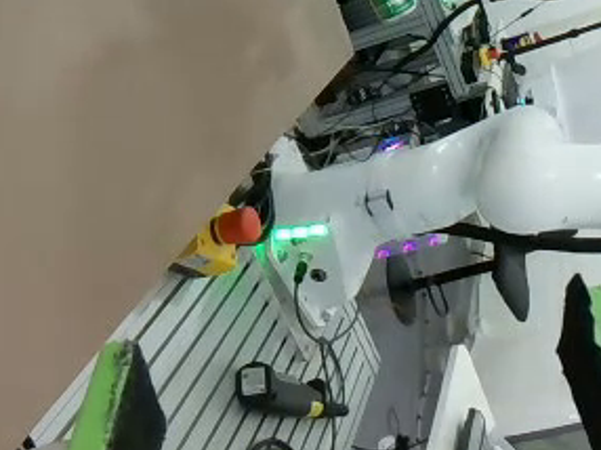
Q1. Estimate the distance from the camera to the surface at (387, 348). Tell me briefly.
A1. I'd say 3497 mm.

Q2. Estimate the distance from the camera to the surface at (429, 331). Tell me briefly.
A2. I'd say 4030 mm.

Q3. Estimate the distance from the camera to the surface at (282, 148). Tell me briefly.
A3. I'd say 1082 mm.

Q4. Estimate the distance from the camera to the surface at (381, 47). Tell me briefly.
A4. I'd say 2945 mm.

